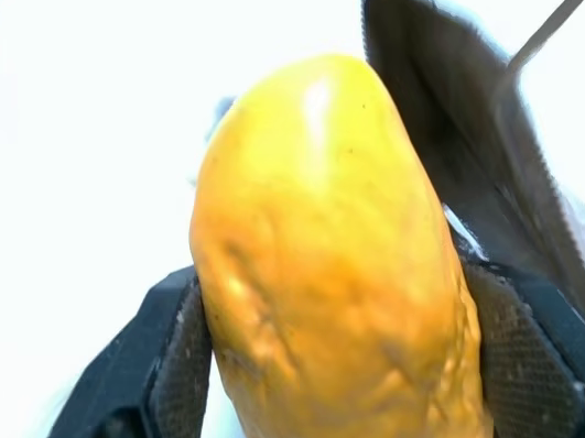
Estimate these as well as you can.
(1) What distance is the point at (152, 320) from the camera at in mm?
Solution: 71 millimetres.
(2) Find the distance between the point at (548, 370) and the camera. Give it in mm.
Solution: 64 millimetres.
(3) Estimate how far from the lens the point at (264, 391) is. Give it in mm.
Solution: 75 millimetres.
(4) At what distance from the camera does the point at (402, 234) appear in mm?
Solution: 71 millimetres.
(5) Quick one: depth of the point at (343, 271) in mm?
Solution: 67 millimetres.
(6) the depth at the point at (294, 264) in mm?
Solution: 68 millimetres.
